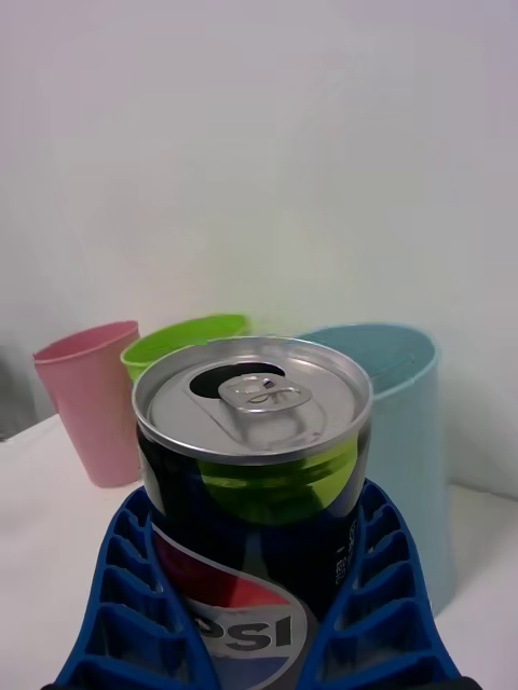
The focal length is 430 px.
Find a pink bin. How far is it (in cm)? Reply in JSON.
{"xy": [89, 384], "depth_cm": 58.8}
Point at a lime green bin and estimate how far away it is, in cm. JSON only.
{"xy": [191, 334], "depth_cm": 59.9}
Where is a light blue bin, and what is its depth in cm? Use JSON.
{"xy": [405, 451], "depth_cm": 28.7}
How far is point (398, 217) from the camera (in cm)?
40.7
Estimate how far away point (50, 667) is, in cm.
39.5
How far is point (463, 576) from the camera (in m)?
0.38
